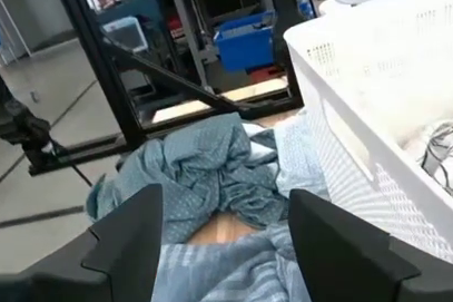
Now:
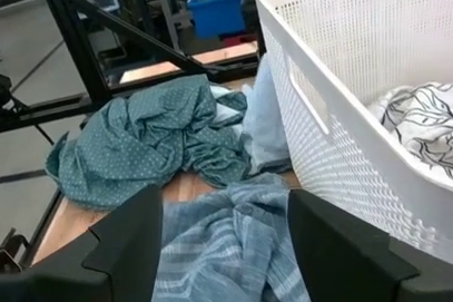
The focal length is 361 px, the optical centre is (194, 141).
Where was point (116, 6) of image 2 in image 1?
[145, 46]
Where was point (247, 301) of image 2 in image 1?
out of view
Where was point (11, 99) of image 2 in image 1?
[50, 142]
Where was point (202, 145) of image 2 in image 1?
[238, 184]
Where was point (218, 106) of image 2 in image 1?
[252, 145]
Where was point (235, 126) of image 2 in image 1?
[270, 164]
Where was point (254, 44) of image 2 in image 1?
[283, 79]
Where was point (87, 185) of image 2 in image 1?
hidden
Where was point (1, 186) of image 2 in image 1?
[38, 224]
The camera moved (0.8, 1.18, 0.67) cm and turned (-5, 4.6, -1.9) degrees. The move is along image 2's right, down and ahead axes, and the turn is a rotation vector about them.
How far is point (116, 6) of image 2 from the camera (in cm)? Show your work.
Same point in image 1: (145, 46)
Lens distortion: small
With the camera's turn undone = (145, 46) rotated by (5, -4.6, 1.9) degrees = (117, 8)
Parallax in y = 8 - 6 = 2 px, too small to triangulate
Depth by eye ~ 246.8 cm
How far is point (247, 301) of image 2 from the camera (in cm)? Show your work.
Same point in image 1: out of view, so can't triangulate
Depth by eye ~ 24.0 cm
